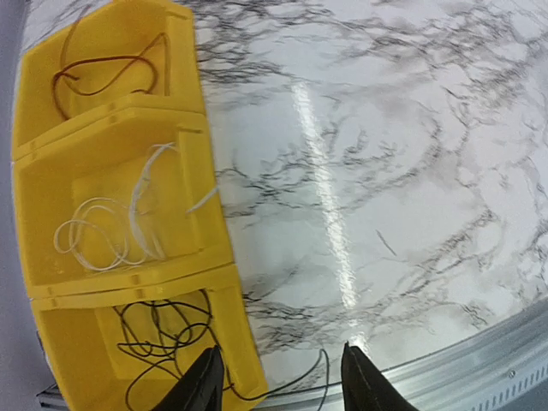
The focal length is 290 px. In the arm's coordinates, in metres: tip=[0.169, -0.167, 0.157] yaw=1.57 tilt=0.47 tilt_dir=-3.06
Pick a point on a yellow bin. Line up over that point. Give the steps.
Yellow bin: at (80, 327)
Where the gripper would land: (290, 279)
Gap right in the image ≈ -0.197 m
Gap up in the image ≈ -0.048 m
Image right, in the arm's axes = (cos(yaw), sin(yaw)) = (cos(1.57), sin(1.57)) = (0.001, 1.000)
Image up, in the arm's axes = (-sin(yaw), cos(yaw)) = (-1.000, 0.001)
Move = gap right * image right + gap up * image up = -0.197 * (0.001, 1.000) + (-0.048) * (-1.000, 0.001) = (0.048, -0.197) m
Goal = tip + move = (0.169, -0.167) + (0.048, -0.197) = (0.217, -0.364) m
Distance to move = sqrt(0.048^2 + (-0.197)^2) = 0.203 m
Lined up to begin with (within 0.02 m)? 0.203 >= 0.02, so no
